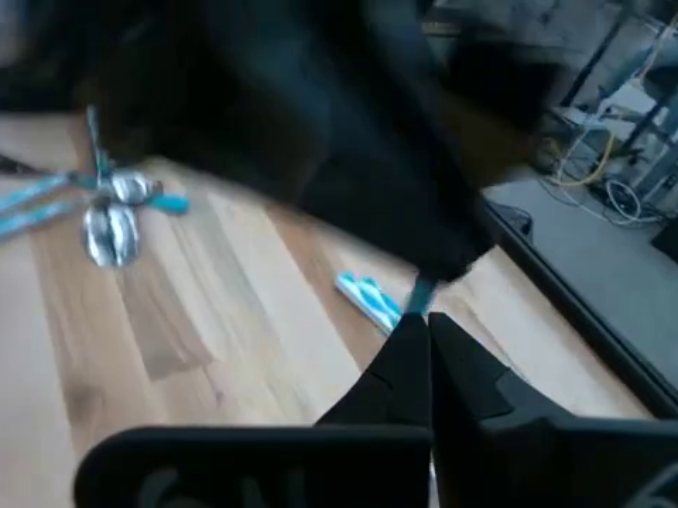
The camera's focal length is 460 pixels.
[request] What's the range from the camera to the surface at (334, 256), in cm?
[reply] Roughly 40.8 centimetres from the viewpoint.
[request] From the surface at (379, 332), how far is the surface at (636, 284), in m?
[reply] Looks like 2.131 metres.
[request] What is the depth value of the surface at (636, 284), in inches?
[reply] Estimated at 79.1 inches.
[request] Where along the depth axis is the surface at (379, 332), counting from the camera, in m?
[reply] Around 0.361 metres.
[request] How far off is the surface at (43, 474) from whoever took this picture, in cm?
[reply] 24.1 centimetres or so.
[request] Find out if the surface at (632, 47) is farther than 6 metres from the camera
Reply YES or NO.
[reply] NO.
